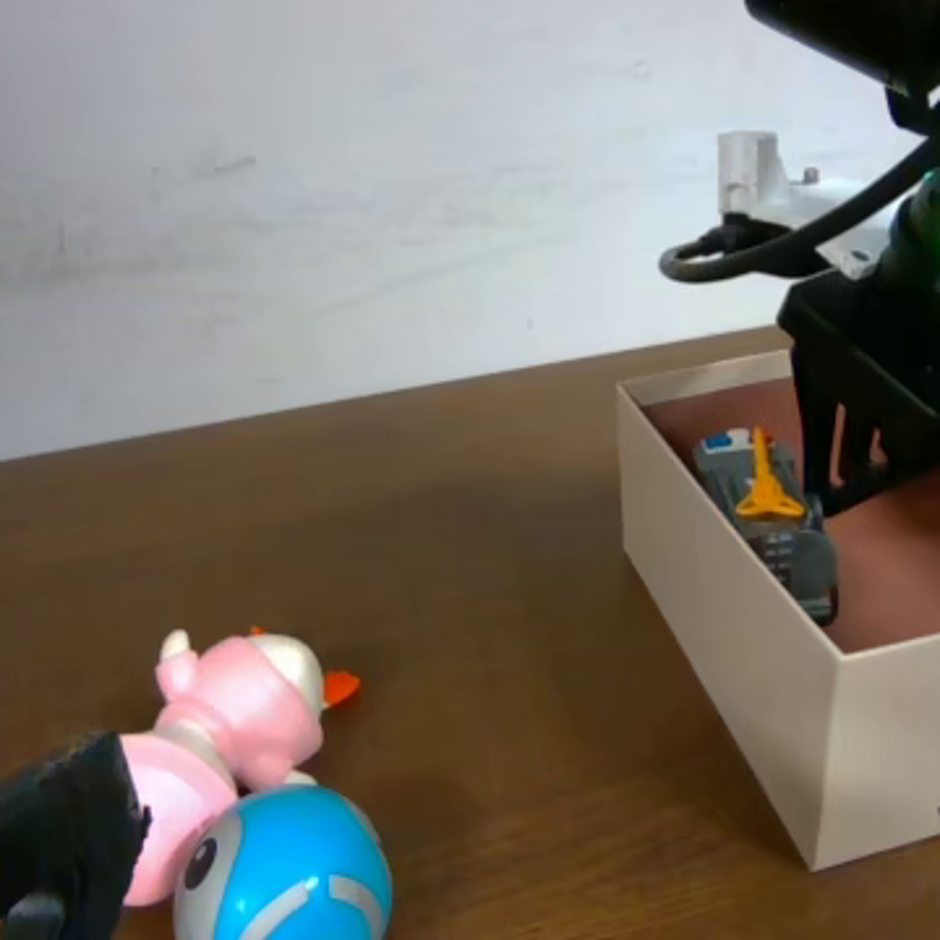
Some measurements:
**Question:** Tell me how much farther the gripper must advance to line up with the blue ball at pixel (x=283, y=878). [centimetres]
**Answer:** 8.0cm.

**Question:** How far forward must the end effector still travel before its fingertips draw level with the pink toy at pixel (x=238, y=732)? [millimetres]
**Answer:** 156mm.

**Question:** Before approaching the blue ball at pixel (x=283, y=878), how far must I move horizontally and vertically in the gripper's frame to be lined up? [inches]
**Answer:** Left by 2.7in; down by 4.7in.

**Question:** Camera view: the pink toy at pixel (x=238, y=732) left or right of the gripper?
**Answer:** Left.

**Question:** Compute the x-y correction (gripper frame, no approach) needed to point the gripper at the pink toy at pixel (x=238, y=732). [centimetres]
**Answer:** Left by 10.9cm; down by 14.1cm.

